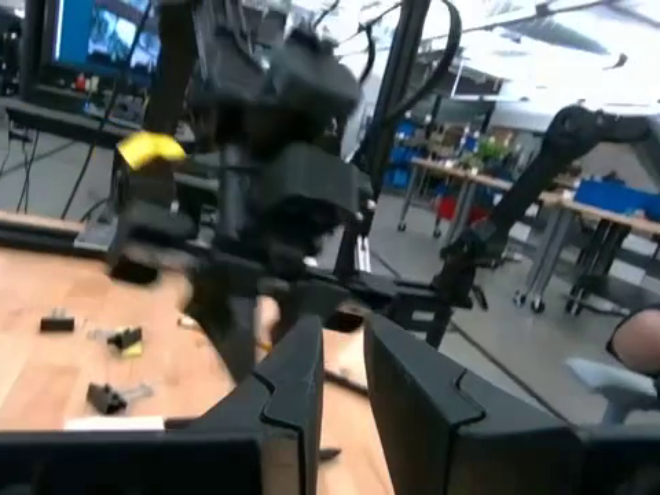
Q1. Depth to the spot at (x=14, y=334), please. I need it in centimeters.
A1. around 42.6 cm

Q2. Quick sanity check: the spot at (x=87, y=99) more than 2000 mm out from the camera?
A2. no

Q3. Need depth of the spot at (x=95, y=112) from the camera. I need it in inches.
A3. around 48.8 in

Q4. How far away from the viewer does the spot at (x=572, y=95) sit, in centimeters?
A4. around 508.0 cm

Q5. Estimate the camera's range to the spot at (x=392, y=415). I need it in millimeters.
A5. around 83 mm

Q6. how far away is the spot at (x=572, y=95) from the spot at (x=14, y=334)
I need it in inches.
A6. around 228.3 in

